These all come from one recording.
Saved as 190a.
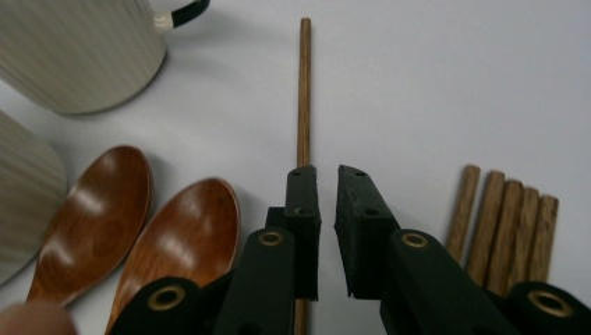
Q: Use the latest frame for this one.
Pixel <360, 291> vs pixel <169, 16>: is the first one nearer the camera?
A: yes
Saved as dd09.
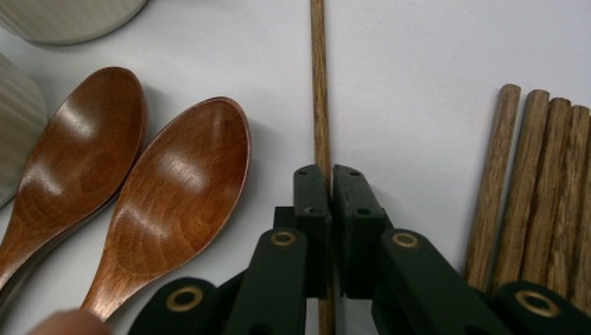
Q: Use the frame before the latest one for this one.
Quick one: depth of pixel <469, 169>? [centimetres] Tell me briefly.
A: 13.9 centimetres, roughly.
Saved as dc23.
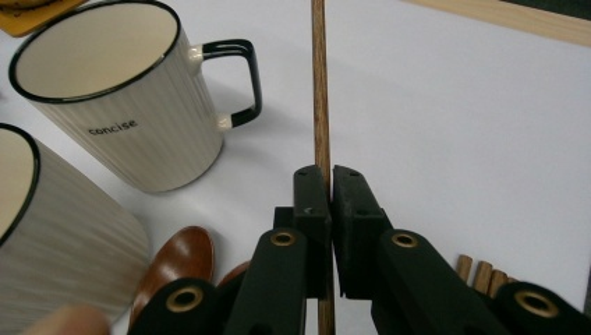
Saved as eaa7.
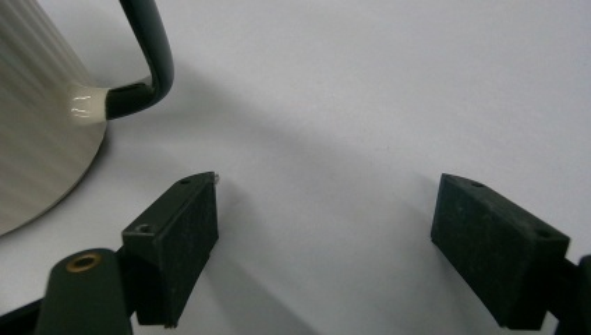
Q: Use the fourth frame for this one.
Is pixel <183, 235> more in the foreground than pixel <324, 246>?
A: yes
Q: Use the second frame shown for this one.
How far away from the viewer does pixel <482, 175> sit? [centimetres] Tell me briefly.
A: About 11.4 centimetres.
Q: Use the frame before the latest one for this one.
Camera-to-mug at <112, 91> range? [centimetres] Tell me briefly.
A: Looks like 14.0 centimetres.
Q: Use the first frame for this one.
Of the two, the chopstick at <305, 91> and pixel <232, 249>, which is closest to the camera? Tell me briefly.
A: Pixel <232, 249>, by the look of it.
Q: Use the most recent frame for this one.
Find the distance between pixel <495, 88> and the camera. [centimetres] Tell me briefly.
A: The camera is 13.5 centimetres from pixel <495, 88>.
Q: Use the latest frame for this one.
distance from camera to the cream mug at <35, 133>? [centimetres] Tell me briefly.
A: Depth: 8.6 centimetres.
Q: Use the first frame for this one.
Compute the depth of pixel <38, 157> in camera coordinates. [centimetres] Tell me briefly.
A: The camera is 13.3 centimetres from pixel <38, 157>.
